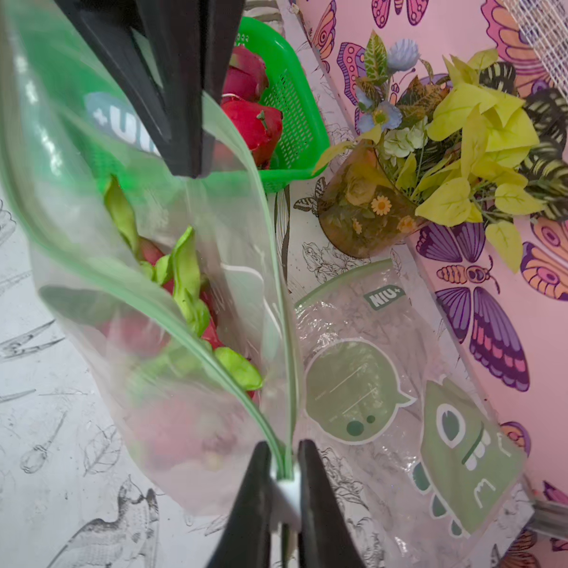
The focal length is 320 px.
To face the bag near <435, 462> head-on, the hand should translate 15.8 cm right and 22.3 cm down.
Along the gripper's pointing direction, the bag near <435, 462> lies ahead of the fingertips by 15.8 cm.
